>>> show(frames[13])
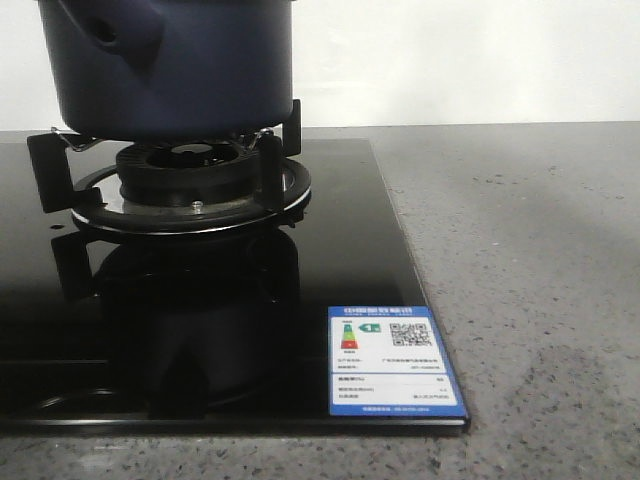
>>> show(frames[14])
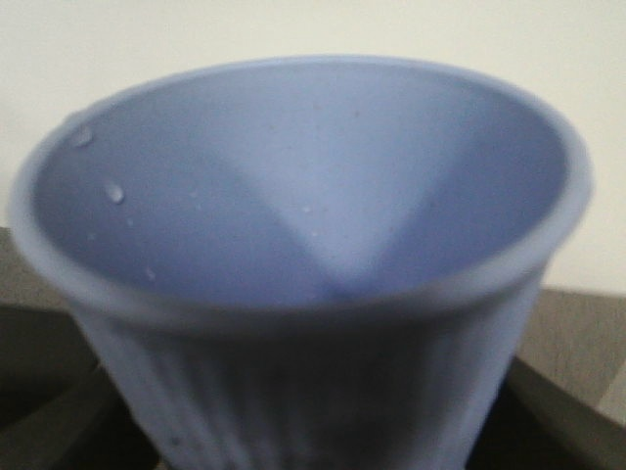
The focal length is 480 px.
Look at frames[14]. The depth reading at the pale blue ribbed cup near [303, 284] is 13.5 centimetres.
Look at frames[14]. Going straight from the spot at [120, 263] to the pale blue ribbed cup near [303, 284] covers 5.5 centimetres.
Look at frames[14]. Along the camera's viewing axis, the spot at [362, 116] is 11.3 centimetres out.
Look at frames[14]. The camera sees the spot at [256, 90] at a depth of 11.0 centimetres.
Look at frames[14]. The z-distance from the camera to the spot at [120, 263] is 9.4 centimetres.
